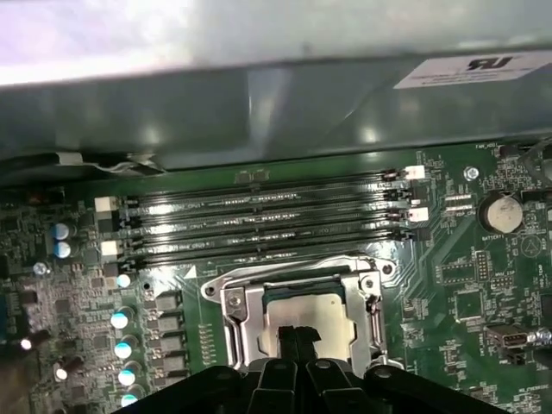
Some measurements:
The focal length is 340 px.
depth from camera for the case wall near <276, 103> About 87 mm.
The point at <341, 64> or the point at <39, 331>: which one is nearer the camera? The point at <341, 64>.
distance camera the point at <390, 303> About 184 mm.
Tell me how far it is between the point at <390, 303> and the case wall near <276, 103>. About 139 mm.
